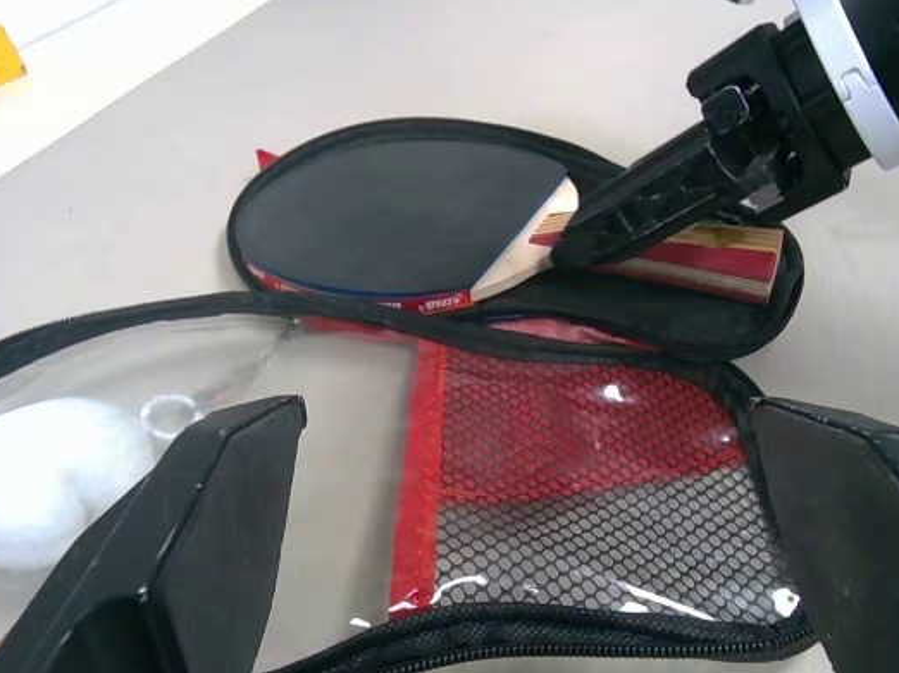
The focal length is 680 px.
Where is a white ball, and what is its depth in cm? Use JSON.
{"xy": [18, 462], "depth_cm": 19.2}
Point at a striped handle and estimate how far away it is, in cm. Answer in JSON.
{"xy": [719, 262], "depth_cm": 25.7}
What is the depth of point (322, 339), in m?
0.281
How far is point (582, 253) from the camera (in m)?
0.267
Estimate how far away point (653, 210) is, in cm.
24.0
